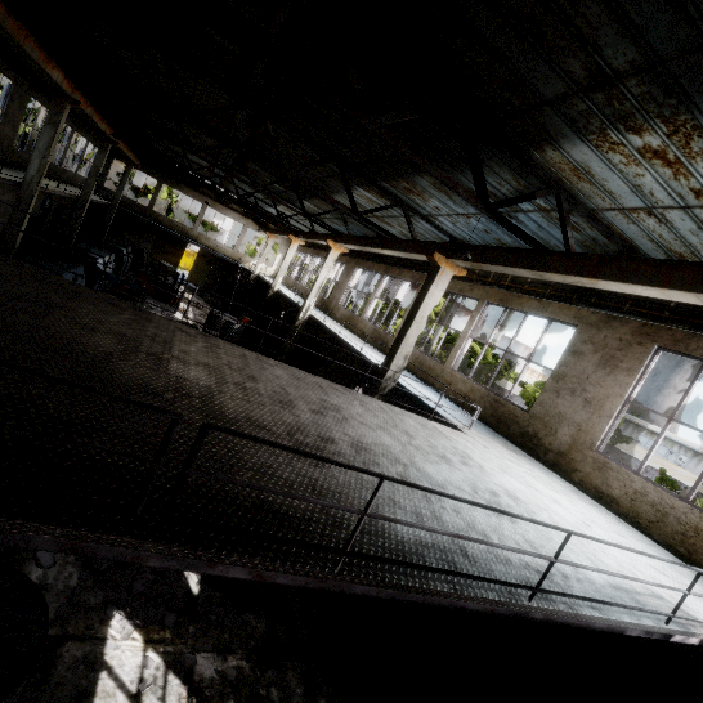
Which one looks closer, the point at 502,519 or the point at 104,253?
the point at 502,519

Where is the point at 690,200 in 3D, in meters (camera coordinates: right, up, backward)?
(5.64, 2.52, -7.06)

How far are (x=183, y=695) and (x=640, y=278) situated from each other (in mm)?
8953

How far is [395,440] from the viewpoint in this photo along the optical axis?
5985 millimetres

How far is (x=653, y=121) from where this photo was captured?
5.82 metres

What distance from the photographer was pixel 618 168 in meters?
7.16

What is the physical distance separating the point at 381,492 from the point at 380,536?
81 centimetres

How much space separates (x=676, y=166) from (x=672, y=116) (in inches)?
45.8

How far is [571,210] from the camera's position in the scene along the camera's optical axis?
9424mm

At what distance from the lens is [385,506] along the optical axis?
3737mm

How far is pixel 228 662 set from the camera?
606cm

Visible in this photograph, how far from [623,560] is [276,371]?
5577 mm

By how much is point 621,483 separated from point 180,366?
29.2ft

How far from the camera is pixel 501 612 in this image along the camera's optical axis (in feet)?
11.1

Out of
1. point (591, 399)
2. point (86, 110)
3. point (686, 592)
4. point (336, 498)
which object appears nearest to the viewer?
point (336, 498)

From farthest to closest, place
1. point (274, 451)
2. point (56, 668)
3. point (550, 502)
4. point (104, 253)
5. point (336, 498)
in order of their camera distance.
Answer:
1. point (104, 253)
2. point (550, 502)
3. point (56, 668)
4. point (274, 451)
5. point (336, 498)

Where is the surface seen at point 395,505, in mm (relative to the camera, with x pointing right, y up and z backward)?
(409, -1439, -3871)

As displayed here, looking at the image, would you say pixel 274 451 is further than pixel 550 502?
No

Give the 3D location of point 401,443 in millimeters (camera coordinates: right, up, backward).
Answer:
(707, -1331, -5988)

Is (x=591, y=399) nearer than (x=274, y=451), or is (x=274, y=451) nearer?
(x=274, y=451)

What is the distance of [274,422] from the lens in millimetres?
4374

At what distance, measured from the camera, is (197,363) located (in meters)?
5.01

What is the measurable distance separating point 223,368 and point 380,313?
2685 inches
